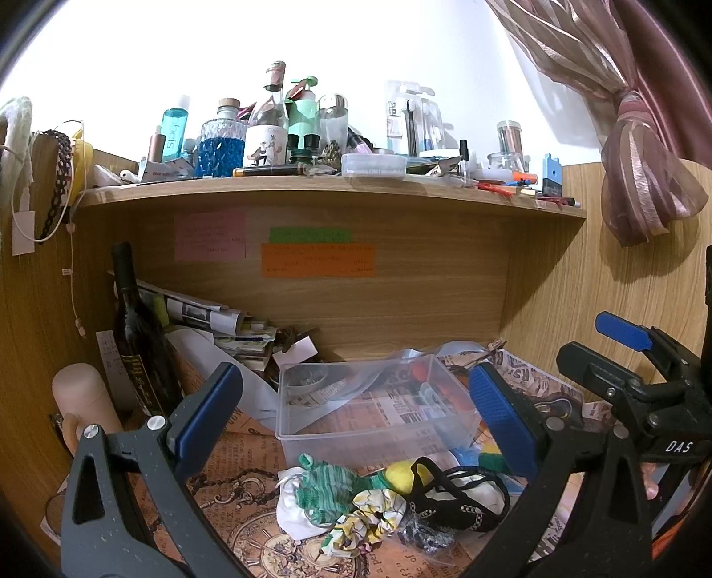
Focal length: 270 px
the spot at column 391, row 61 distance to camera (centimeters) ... 42.9
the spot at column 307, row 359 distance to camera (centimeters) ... 44.7
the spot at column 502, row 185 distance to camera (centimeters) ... 30.0
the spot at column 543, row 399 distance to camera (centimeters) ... 39.6
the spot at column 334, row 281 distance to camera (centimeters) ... 49.9
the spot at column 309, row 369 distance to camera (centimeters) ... 40.9
